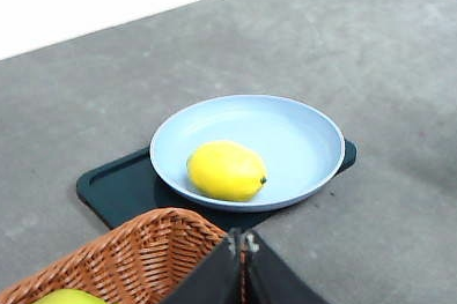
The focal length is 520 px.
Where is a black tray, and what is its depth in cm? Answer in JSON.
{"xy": [124, 187], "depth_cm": 53.1}
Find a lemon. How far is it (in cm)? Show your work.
Position in the image: (227, 170)
Opposite edges: (188, 170), (265, 170)
Span in the image = 265 − 188 = 77 px
Physical span ≈ 7.4 cm
Depth = focal length × physical span ÷ span in the image = 520 × 7.4 ÷ 77 = 50.0 cm
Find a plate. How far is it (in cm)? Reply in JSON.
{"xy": [299, 141], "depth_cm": 59.6}
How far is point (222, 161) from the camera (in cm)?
47.9
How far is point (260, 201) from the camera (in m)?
0.511
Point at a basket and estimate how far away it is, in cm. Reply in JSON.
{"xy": [132, 267], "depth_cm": 40.1}
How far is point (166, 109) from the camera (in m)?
0.665
